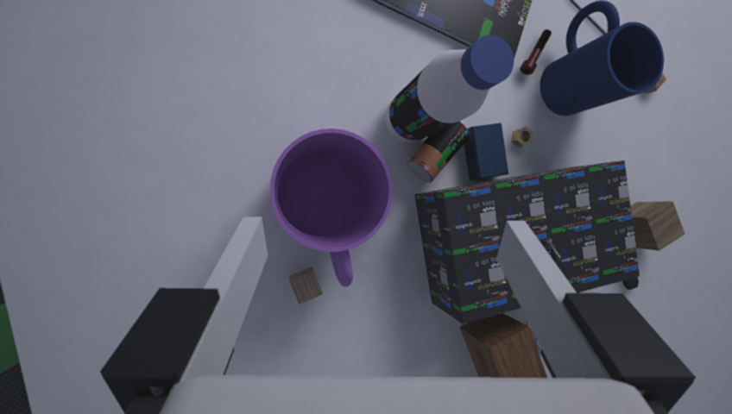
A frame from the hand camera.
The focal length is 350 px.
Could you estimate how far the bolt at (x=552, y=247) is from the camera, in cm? 32.2 cm
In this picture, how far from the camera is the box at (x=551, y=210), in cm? 32.6 cm
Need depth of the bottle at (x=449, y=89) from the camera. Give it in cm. 24.1 cm
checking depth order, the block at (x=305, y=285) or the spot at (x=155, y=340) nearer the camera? the spot at (x=155, y=340)
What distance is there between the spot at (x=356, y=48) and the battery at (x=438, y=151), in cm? 13.4 cm
